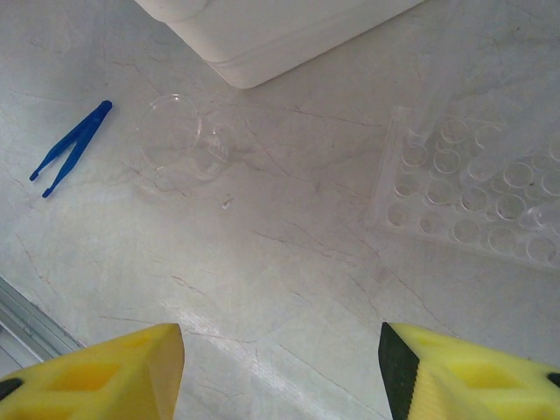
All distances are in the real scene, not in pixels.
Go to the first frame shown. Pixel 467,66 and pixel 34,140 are 38.4 cm apart.
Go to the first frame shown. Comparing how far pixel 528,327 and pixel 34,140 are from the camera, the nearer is pixel 528,327.
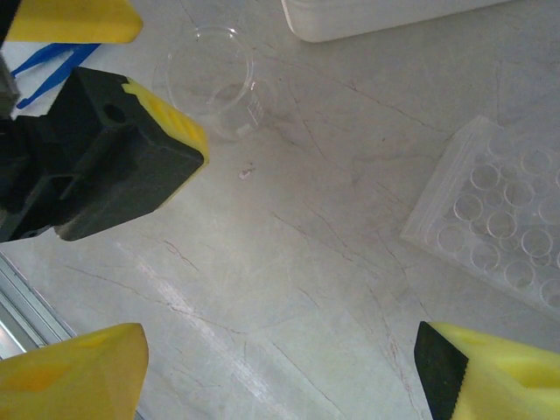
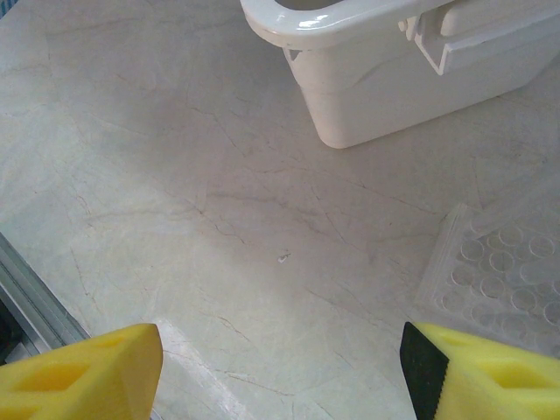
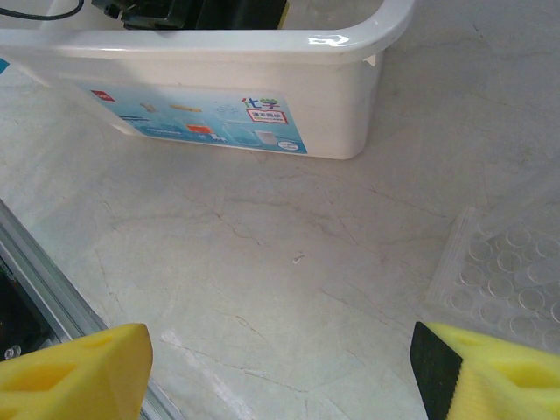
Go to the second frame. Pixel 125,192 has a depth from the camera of 11.1 cm.
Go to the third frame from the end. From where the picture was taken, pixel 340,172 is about 22.4 cm away.
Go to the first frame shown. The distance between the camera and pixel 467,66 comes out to 23.8 cm.
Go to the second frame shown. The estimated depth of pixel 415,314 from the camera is 21.1 cm.
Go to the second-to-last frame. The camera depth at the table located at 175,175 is 33.7 cm.
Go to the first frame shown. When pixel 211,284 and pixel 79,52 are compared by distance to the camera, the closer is pixel 211,284.
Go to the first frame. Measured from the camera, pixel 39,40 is 35.1 cm away.
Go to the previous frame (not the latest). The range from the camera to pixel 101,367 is 6.7 cm.
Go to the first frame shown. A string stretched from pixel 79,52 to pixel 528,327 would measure 43.4 cm.
